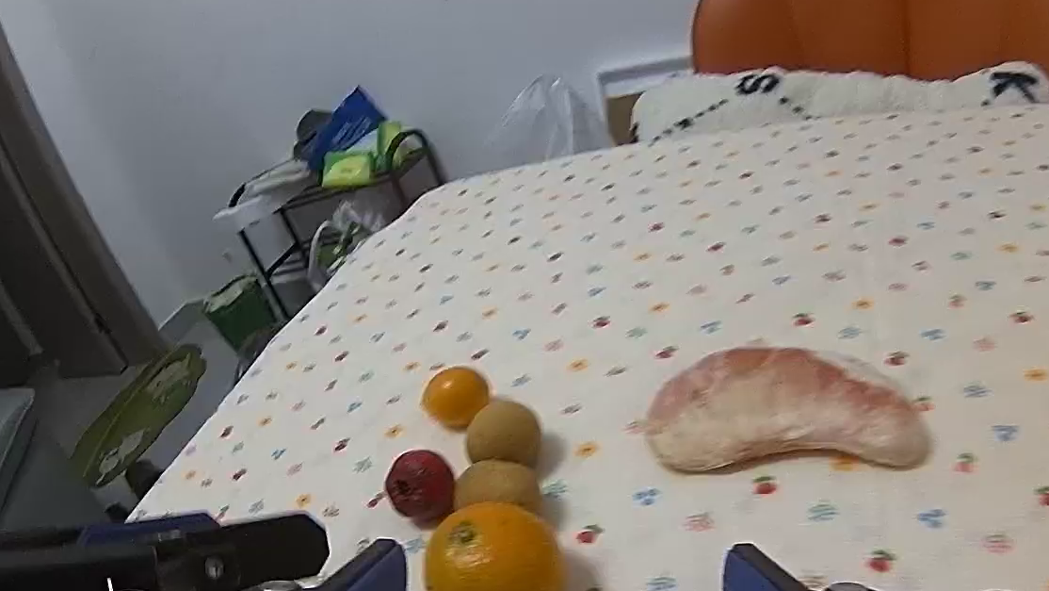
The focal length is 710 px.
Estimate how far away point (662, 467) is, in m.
0.225
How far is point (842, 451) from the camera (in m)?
0.200
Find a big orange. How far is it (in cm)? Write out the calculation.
Location: (492, 568)
Opposite edges: (425, 571), (562, 571)
Size in pixels = 562 − 425 = 137 px
Physical size ≈ 3.7 cm
Depth = focal length × physical size / size in pixels = 710 × 3.7 / 137 = 19.2 cm
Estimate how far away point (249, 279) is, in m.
2.011
